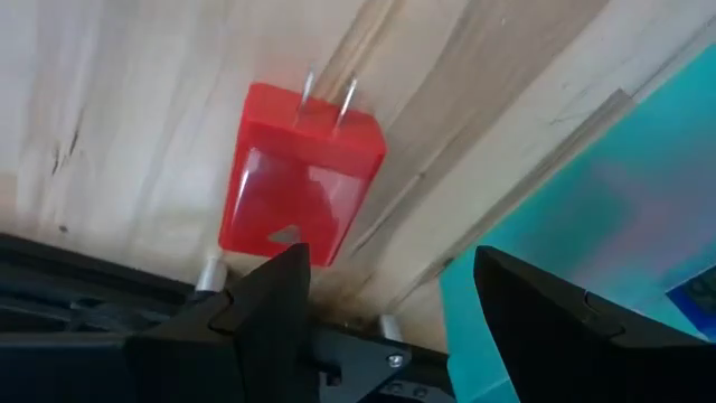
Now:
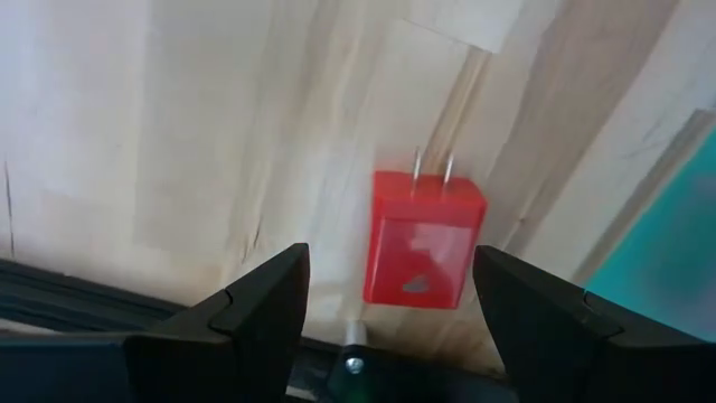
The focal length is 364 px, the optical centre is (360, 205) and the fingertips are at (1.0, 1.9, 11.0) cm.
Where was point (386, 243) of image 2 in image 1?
[253, 179]
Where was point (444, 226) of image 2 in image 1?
[331, 170]
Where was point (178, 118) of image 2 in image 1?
out of view
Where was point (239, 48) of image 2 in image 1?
out of view
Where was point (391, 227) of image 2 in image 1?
[261, 161]
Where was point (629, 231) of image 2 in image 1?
[522, 202]
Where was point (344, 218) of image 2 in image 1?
[206, 136]
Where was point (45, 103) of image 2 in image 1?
out of view
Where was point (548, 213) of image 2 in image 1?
[451, 171]
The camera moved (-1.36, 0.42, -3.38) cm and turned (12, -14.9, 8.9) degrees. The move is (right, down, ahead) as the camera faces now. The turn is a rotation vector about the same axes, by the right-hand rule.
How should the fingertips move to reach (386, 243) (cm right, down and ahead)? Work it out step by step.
In image 1: (253, 179)
Lens distortion: small
Corrected for the turn = (253, 179) rotated by (-12, 14.9, -8.9) degrees = (353, 264)
Parallax in x = 353 − 386 = -33 px
Pixels from centre = 353 − 360 = -7 px
Depth = (focal length × move right − pixels from centre × move ahead) ÷ parallax = (364 × (-1.36) − (-7) × (-3.38)) ÷ (-33) = (-495.04 − 23.66) ÷ (-33) = -518.7 ÷ (-33) = 15.7 cm
Right of the camera = (x − centre x) × depth ÷ focal length = (386 − 360) × 15.7 ÷ 364 = 1.1 cm
Down from the camera = (y − centre y) × depth ÷ focal length = (243 − 205) × 15.7 ÷ 364 = 1.6 cm
Offset = (right, down, depth) − fingertips = (1.1, 1.6, 15.7) − (1.0, 1.9, 11.0) = (0.1, -0.3, 4.7) cm
Would closing now pinch that exact spot? no
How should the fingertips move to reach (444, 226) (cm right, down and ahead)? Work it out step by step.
In image 1: (331, 170)
Lens distortion: small
Corrected for the turn = (331, 170) rotated by (-12, 14.9, -8.9) degrees = (427, 244)
Parallax in y = 244 − 226 = 18 px
Pixels from centre = 244 − 205 = 39 px
Depth = (focal length × move down − pixels from centre × move ahead) ÷ parallax = (364 × 0.42 − 39 × (-3.38)) ÷ 18 = (152.88 − (-131.82)) ÷ 18 = 284.7 ÷ 18 = 15.8 cm
Right of the camera = (x − centre x) × depth ÷ focal length = (444 − 360) × 15.8 ÷ 364 = 3.6 cm
Down from the camera = (y − centre y) × depth ÷ focal length = (226 − 205) × 15.8 ÷ 364 = 0.9 cm
Offset = (right, down, depth) − fingertips = (3.6, 0.9, 15.8) − (1.0, 1.9, 11.0) = (2.6, -1.0, 4.8) cm
Would closing now pinch that exact spot? no
